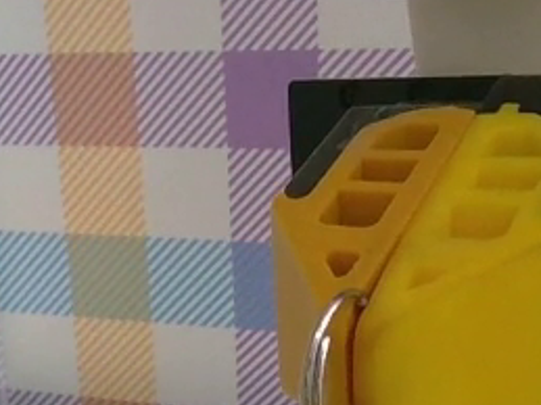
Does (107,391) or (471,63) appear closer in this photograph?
(471,63)

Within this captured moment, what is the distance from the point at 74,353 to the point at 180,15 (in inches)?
14.37

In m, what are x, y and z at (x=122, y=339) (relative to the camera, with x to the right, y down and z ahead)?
(-0.150, 0.140, 0.840)

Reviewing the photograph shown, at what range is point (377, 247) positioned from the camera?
0.376ft

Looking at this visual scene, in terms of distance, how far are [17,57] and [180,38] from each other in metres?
0.170

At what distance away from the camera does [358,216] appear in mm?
129

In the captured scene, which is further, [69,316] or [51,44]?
[69,316]

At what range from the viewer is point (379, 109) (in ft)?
0.511

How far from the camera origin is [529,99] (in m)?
0.145

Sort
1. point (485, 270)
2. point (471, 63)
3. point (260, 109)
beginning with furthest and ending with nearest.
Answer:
point (260, 109) → point (471, 63) → point (485, 270)

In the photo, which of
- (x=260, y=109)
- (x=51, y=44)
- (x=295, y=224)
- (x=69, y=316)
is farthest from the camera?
(x=69, y=316)

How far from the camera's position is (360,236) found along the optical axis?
0.118m

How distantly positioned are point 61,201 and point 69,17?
0.178m

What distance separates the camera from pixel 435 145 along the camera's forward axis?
0.137 m

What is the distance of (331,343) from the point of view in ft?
0.338

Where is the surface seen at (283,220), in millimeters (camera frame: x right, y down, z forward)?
(2, 3, 127)

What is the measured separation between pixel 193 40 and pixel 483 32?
602 millimetres

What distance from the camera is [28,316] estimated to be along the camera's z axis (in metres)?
0.867

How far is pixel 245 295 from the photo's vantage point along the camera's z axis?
2.587 ft

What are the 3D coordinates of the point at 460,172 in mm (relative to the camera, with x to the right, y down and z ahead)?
(30, -5, 129)

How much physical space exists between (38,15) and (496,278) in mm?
757

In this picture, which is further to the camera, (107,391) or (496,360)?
(107,391)

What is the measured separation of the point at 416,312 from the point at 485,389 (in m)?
0.015
